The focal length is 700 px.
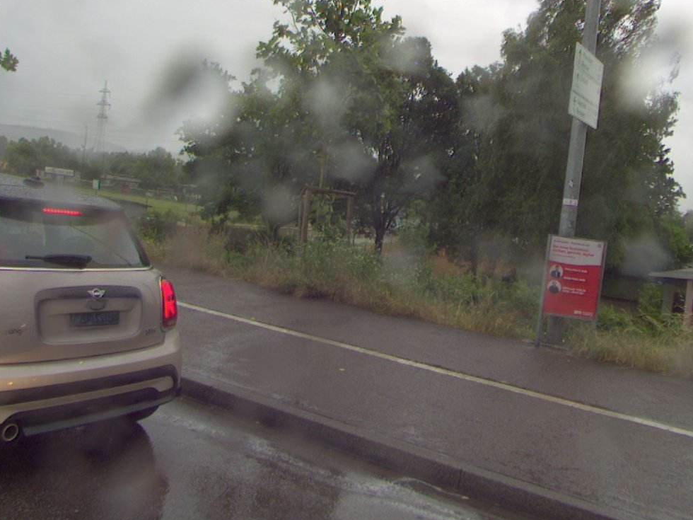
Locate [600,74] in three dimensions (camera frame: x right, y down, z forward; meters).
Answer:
(2.96, -2.07, 7.93)

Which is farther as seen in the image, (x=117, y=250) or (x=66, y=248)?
(x=117, y=250)

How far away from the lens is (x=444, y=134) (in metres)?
39.1

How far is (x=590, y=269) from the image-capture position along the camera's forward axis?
7955mm

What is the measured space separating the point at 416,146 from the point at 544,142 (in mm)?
9008

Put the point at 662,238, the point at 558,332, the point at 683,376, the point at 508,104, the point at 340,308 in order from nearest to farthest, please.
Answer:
the point at 683,376 → the point at 558,332 → the point at 340,308 → the point at 508,104 → the point at 662,238

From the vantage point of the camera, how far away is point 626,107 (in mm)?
34202

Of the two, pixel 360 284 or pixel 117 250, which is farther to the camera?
pixel 360 284

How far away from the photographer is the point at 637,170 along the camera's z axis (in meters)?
34.7

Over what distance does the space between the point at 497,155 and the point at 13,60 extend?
70.5 ft

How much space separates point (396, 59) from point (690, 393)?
5894 millimetres

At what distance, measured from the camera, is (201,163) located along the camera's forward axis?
4442 centimetres

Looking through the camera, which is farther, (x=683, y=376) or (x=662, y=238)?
(x=662, y=238)

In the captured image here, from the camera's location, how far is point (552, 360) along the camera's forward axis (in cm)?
754

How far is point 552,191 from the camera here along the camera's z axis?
32.5m

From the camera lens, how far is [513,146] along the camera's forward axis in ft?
105

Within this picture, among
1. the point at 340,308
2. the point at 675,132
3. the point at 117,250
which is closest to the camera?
the point at 117,250

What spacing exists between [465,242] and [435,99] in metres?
8.07

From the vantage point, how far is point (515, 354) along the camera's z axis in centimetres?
753

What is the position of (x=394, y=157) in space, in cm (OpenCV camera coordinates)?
(306, -625, 4374)

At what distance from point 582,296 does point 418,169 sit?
38.6 m

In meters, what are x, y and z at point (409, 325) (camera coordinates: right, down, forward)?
(0.77, 0.76, 8.49)

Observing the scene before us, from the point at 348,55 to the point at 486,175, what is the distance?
86.7ft
